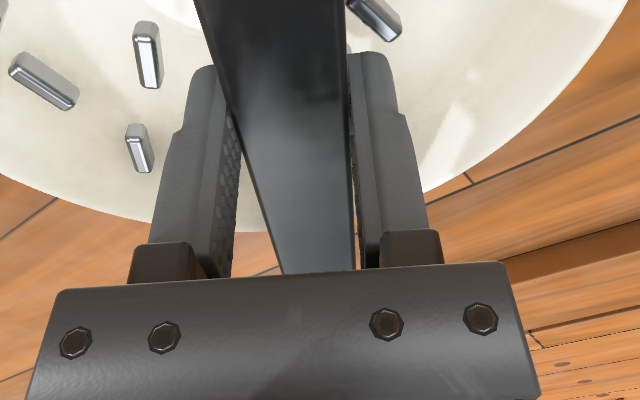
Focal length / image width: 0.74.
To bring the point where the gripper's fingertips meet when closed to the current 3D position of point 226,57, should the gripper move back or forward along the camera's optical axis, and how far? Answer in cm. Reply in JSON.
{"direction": "back", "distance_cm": 3.0}

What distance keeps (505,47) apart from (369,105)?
0.223 ft

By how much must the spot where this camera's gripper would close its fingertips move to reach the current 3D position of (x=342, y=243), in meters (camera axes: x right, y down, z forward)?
(0.015, 0.045, 0.033)

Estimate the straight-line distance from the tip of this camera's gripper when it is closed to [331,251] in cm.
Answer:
6.2

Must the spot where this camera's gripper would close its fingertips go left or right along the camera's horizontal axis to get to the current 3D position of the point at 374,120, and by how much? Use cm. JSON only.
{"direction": "right", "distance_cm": 1.9}

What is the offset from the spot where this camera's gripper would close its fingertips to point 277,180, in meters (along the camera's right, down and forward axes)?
(-0.004, 0.026, 0.004)

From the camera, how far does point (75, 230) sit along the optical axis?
29.1 centimetres

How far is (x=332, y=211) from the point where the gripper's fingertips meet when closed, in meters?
0.04

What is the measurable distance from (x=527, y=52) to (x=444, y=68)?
0.03 meters

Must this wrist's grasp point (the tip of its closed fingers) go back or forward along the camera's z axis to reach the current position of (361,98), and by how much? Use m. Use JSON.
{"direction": "back", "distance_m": 0.018}

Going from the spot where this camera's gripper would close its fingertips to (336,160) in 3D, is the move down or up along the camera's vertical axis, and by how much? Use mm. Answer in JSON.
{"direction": "down", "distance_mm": 21}

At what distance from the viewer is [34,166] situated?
0.539ft

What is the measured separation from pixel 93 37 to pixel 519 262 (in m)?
0.29

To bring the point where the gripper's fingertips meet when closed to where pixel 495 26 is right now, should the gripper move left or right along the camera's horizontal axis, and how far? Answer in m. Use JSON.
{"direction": "right", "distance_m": 0.062}

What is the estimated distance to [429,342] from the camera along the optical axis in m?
0.07

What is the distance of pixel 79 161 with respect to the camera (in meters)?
0.17

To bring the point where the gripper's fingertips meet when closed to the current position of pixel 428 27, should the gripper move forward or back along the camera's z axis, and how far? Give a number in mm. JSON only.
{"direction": "forward", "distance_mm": 37}

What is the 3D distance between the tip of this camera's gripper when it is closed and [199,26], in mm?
66

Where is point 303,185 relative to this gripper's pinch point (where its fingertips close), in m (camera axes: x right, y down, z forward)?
(0.003, 0.027, 0.006)

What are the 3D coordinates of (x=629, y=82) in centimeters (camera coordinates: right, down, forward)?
(13.5, -5.1, 20.9)
